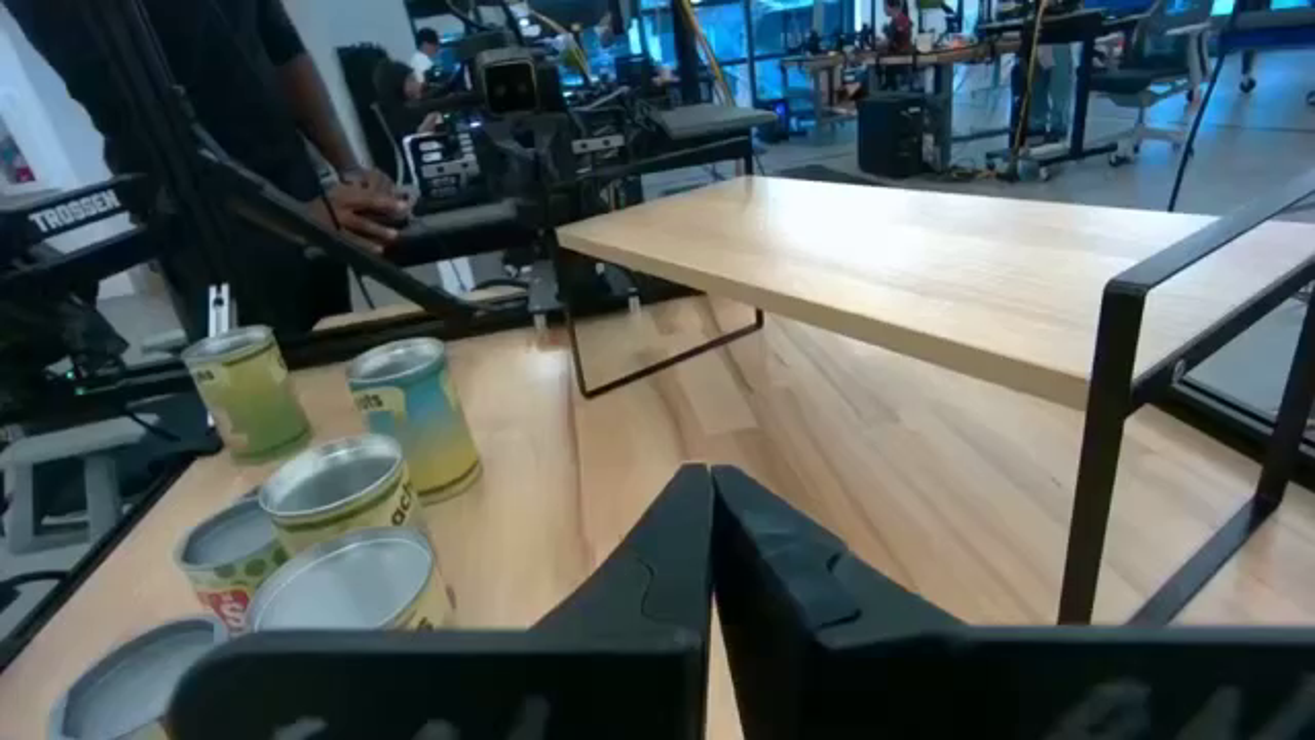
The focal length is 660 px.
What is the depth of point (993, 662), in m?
0.034
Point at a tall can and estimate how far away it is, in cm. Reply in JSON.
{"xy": [335, 492], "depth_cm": 31.0}
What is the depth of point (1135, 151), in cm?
358.3
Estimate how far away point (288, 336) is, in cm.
77.9
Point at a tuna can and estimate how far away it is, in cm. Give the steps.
Location: (362, 582)
Edge pixels: (270, 578), (440, 578)
Size in the image = 440 - 270 = 170 px
Physical size ~ 6.3 cm
Distance from the camera = focal length * physical size / size in the image = 660 * 6.3 / 170 = 24.5 cm
